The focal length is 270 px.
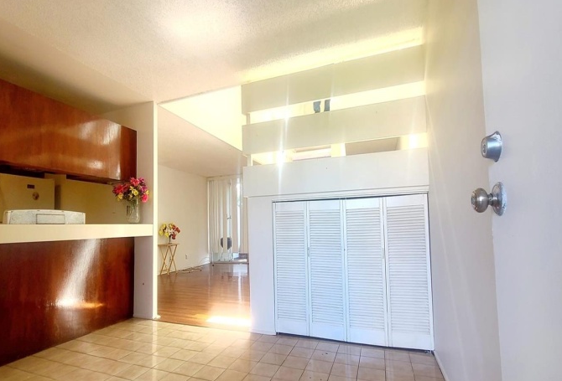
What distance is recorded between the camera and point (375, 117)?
276 cm

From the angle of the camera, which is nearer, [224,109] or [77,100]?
[77,100]

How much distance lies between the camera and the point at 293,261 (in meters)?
2.87

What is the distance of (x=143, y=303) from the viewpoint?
11.0 feet

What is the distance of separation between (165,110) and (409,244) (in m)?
3.48

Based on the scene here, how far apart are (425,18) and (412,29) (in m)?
0.17

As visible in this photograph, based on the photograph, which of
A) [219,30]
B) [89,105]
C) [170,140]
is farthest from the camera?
[170,140]

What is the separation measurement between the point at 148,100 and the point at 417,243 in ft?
11.9

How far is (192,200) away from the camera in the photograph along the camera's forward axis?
7675 millimetres

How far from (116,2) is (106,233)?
2.22m

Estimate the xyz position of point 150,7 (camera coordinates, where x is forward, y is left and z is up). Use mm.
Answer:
(2058, 1012, 1393)

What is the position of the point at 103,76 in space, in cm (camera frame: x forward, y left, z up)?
(288, 197, 125)

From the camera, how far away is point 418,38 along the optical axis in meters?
2.68

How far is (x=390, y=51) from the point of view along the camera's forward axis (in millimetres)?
2776

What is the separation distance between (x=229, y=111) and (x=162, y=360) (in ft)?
13.4

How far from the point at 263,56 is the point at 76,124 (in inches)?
85.7

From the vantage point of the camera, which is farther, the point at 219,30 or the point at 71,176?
the point at 71,176

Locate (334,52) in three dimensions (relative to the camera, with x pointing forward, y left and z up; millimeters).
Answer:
(2807, -515, 1374)

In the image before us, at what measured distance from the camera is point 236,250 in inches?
318

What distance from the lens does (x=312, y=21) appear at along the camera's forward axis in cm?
235

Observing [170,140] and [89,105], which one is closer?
[89,105]

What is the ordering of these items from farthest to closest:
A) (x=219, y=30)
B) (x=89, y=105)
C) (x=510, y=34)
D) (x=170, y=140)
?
(x=170, y=140) > (x=89, y=105) > (x=219, y=30) > (x=510, y=34)

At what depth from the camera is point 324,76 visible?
297 centimetres
